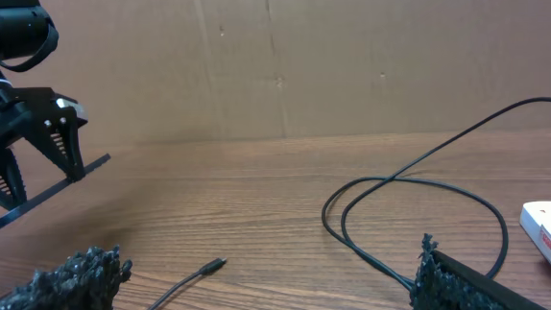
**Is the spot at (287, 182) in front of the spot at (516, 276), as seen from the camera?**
No.

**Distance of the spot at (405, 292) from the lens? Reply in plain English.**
29.2 centimetres.

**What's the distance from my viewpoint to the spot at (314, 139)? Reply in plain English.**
It's about 63.5 centimetres away.

